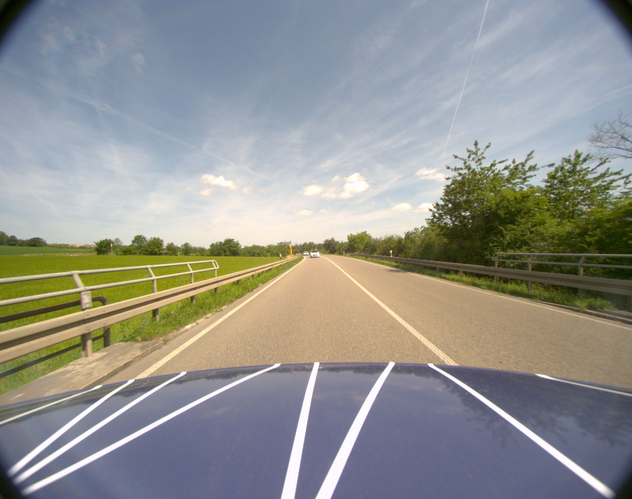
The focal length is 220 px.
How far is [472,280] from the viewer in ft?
32.6

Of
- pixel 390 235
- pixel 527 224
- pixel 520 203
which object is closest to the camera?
pixel 527 224

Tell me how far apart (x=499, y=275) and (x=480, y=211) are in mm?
6572

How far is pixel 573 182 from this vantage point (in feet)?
39.9

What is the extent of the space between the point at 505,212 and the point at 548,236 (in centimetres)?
183

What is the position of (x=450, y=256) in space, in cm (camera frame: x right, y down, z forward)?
(828, 28, 1378)

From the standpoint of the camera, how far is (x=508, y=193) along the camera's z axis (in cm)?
1086

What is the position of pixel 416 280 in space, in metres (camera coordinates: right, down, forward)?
(5.08, 1.45, 11.33)

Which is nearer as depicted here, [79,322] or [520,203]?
[79,322]

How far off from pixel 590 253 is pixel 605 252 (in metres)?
0.98

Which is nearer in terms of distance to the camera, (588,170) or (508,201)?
(508,201)

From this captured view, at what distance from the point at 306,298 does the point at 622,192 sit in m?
16.9

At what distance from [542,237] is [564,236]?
1092mm

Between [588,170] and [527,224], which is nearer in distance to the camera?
[527,224]

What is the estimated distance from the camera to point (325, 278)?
12546mm

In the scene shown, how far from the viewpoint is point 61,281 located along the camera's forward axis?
2125 cm

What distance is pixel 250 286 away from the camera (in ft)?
30.9

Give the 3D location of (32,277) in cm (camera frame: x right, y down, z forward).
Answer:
(-2942, 265, 2291)

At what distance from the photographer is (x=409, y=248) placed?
24.1m

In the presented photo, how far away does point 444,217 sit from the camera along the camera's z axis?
13.0 m

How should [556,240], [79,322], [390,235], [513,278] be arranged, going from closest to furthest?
[79,322] < [513,278] < [556,240] < [390,235]

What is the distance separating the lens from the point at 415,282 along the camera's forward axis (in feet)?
34.8

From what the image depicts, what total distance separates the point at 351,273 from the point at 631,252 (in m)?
10.7
